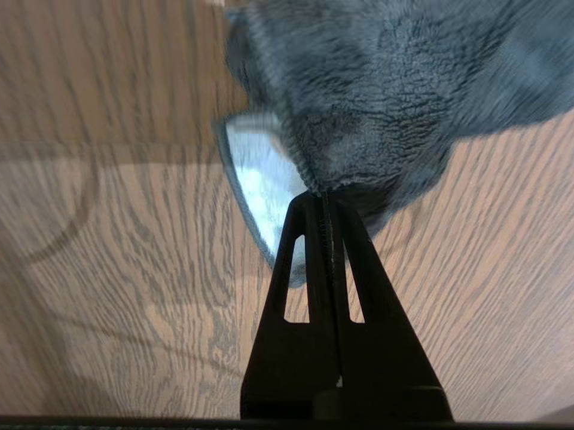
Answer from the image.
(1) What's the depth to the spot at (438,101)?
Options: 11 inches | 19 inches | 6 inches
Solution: 6 inches
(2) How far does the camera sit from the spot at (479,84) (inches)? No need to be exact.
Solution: 6 inches
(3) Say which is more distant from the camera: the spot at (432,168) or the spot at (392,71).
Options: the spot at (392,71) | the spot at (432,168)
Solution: the spot at (432,168)
